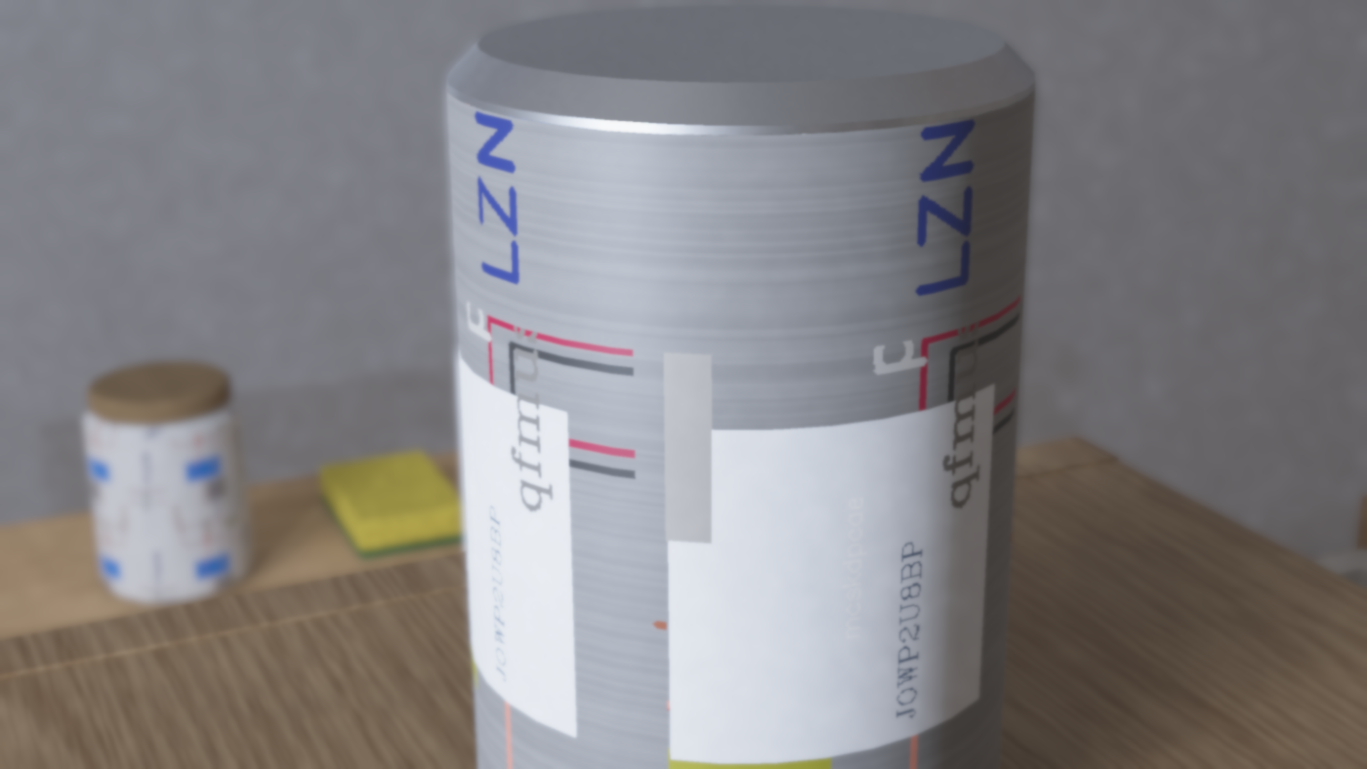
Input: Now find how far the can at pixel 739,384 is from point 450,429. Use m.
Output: ~2.43 m
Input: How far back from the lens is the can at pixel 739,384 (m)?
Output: ~0.21 m
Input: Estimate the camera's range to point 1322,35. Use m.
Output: ~3.08 m
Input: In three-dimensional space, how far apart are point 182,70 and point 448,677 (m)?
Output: ~2.14 m
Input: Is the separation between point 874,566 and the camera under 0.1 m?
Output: no
